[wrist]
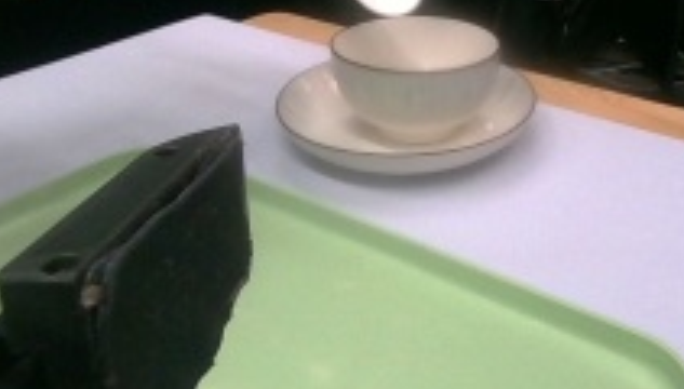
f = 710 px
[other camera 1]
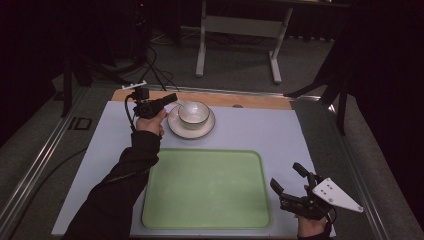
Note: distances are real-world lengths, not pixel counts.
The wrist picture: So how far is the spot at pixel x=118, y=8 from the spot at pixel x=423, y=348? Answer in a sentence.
In the real scene, the spot at pixel x=118, y=8 and the spot at pixel x=423, y=348 are separated by 114.7 cm, point to point.
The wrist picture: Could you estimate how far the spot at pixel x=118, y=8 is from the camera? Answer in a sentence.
The distance from the camera to the spot at pixel x=118, y=8 is 130.9 cm.
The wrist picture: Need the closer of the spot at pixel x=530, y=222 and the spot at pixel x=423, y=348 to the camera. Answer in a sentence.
Comparing the spot at pixel x=530, y=222 with the spot at pixel x=423, y=348, the nearer to the camera is the spot at pixel x=423, y=348.
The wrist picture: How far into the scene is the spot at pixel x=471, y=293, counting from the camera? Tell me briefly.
The depth of the spot at pixel x=471, y=293 is 34.9 cm.
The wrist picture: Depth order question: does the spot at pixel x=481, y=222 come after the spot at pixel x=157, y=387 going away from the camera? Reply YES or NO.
YES
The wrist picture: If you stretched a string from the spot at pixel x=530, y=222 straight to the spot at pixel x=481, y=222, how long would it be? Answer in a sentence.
The direct distance between the spot at pixel x=530, y=222 and the spot at pixel x=481, y=222 works out to 2.8 cm.
